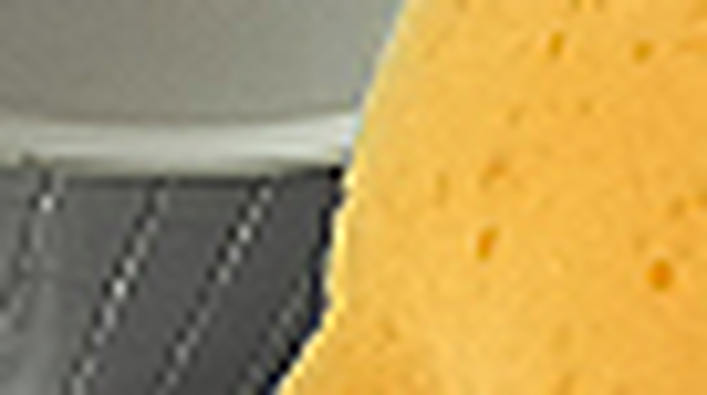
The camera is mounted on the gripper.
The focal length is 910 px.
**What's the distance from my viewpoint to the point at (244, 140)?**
~36.5 cm

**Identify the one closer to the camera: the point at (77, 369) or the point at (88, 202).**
The point at (88, 202)

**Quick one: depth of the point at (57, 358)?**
~85.3 cm

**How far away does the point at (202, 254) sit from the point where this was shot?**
~82.2 cm

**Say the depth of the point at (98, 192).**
~73.9 cm

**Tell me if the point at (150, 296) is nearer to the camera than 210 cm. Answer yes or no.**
Yes

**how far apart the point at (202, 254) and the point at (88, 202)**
~11.5 cm

